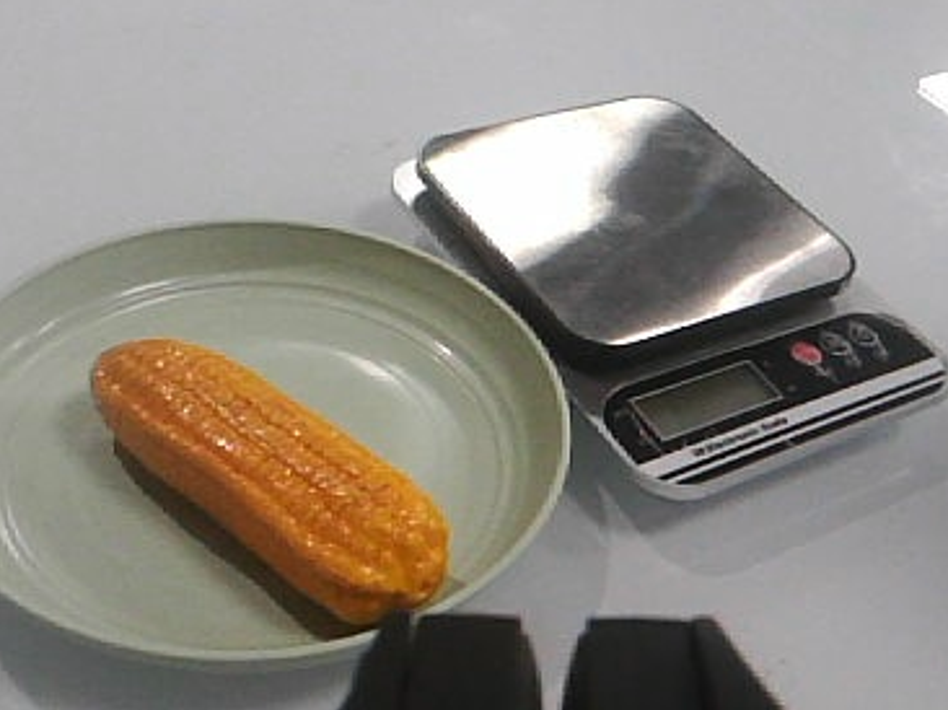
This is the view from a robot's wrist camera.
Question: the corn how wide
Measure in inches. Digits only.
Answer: 1.7

